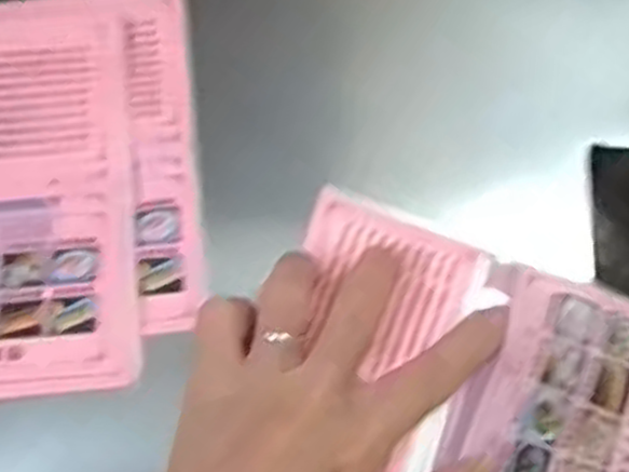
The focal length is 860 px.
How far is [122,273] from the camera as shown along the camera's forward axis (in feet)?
1.182

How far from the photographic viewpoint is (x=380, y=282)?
0.328 m

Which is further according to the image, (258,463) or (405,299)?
(405,299)

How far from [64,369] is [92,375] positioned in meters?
0.012

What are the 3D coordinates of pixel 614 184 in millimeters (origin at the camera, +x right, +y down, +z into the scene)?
(161, -28, 463)

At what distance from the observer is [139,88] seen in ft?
1.280

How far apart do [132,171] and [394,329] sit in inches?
5.22

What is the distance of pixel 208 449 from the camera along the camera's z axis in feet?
1.019

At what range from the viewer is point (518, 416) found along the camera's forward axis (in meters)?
0.341

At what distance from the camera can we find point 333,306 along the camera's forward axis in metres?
0.324

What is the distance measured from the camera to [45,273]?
36.1cm

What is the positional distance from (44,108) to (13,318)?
0.310 ft

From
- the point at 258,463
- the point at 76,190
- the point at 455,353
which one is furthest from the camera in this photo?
the point at 76,190

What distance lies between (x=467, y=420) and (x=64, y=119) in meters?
0.214

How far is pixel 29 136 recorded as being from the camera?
15.07 inches

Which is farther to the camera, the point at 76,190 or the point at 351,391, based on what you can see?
the point at 76,190

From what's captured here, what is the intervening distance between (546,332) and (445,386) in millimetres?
50

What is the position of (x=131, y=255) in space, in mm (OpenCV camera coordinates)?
(-77, 8, 365)

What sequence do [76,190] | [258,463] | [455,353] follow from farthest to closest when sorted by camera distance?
[76,190] > [455,353] > [258,463]

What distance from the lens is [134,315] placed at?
0.355 m

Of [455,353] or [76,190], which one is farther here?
[76,190]

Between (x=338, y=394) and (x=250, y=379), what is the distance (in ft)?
0.107

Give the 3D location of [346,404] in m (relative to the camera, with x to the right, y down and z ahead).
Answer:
(0.012, 0.062, 0.316)
